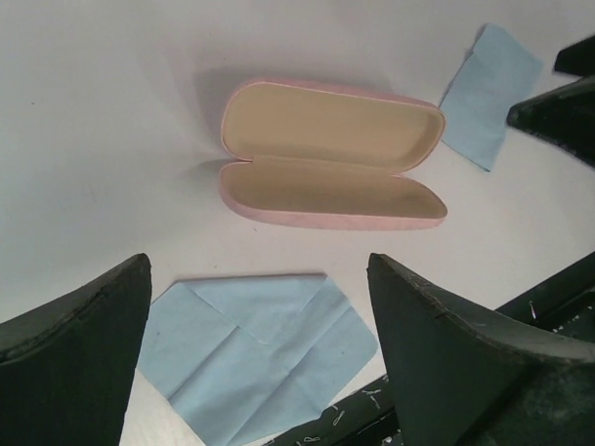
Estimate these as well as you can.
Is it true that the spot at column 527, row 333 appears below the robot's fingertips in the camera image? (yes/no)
Yes.

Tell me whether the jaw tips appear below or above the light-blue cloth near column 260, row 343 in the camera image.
The jaw tips appear above the light-blue cloth near column 260, row 343 in the camera image.

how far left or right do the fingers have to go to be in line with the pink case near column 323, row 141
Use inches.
Maybe 2 in right.

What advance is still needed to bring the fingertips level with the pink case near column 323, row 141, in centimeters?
Around 15 cm to go.

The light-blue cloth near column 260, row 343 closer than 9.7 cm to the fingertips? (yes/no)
No.

